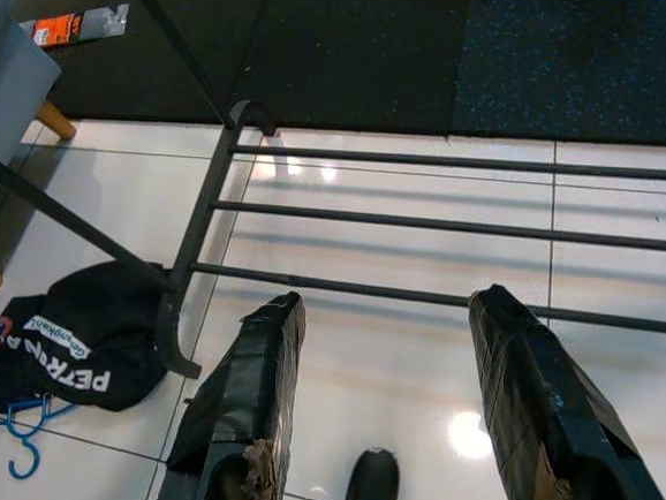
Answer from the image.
### Which lies at the greater depth: point 483,365 or point 295,129? Answer in a sentence.
Point 295,129 is farther.

### How far from the camera would you say point 460,262 is? Tell me briefly.
Approximately 27.3 inches.

### Could you estimate how far the black garment at pixel 67,351 is from the camera? Tell me briefly.
Roughly 28.3 inches.

### How much more distant from the viewpoint is point 62,47 than point 469,236? Tell me briefly.
Around 13.9 inches deeper.

### does point 491,66 sit further than 80 inches away from the lens
no

### What depth would a depth sensor at the camera report for point 98,365? Tell me briefly.
Approximately 27.7 inches.

